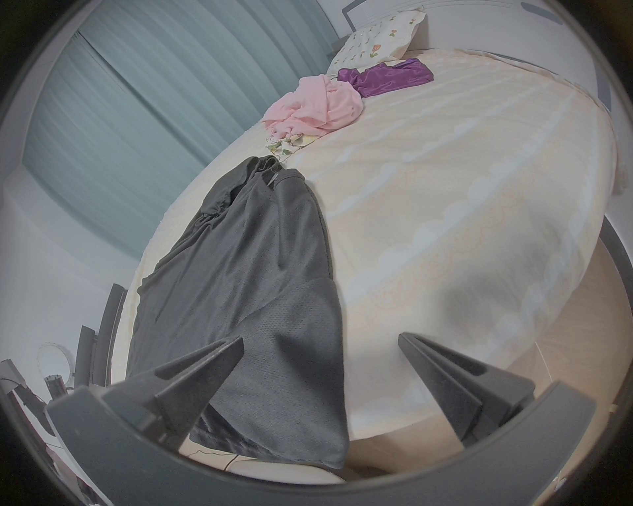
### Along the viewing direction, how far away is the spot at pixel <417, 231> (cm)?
Estimated at 10.8 centimeters.

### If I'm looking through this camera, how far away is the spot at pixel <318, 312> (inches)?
Its depth is about 4.1 inches.

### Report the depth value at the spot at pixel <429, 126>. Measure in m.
0.157 meters or so.

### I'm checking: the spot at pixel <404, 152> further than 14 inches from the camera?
No.

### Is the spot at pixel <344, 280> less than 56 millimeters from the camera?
No.

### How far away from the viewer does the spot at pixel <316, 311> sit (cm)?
It's roughly 10.5 centimeters from the lens.

